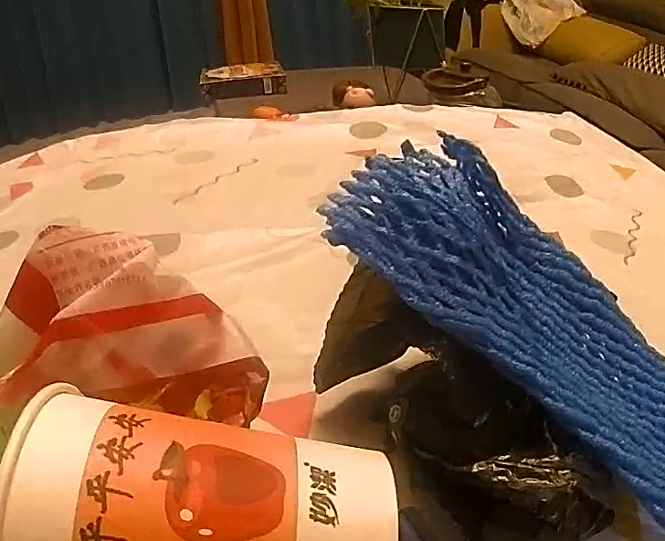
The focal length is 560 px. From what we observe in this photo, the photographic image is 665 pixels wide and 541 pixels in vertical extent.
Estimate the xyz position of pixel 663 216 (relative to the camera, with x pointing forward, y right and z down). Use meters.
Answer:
(0.378, 0.255, -0.052)

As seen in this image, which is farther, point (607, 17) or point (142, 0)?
point (142, 0)

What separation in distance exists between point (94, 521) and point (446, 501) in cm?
11.2

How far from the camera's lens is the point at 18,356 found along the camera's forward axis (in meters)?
0.14

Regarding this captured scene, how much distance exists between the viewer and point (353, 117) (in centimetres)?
52.0

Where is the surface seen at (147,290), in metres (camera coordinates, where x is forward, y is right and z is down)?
(0.157, -0.053, 0.005)

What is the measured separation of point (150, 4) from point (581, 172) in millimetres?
2911

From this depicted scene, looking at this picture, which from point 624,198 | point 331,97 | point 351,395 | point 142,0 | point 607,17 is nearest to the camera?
point 351,395

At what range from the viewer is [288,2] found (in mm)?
2936

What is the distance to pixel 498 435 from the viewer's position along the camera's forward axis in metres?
0.15

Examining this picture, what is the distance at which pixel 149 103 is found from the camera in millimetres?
2990

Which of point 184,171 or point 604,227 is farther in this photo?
point 184,171

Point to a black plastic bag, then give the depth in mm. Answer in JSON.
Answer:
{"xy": [480, 456], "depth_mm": 149}

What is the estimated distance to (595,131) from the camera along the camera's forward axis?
550 mm

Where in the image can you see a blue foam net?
(543, 327)

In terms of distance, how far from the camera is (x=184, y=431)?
0.11 metres

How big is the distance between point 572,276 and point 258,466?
0.13 m

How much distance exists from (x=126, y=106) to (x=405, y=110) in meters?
2.80

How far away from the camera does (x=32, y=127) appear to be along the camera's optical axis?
283.3 cm
